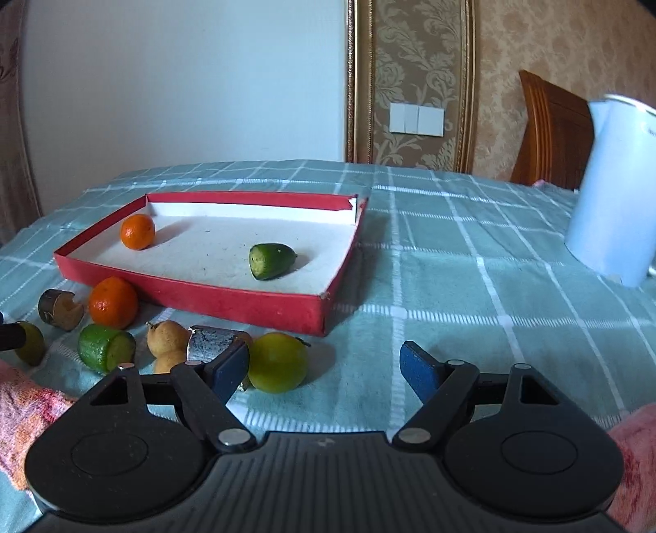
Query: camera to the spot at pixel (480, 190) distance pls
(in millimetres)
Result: 512 mm
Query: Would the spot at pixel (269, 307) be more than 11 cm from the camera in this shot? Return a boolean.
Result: True
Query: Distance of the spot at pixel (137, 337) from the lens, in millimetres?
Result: 198 mm
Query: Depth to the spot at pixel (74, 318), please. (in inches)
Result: 7.8 in
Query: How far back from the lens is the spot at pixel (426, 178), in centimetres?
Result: 55.2 cm
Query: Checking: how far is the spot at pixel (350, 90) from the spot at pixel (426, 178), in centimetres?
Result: 38.2 cm
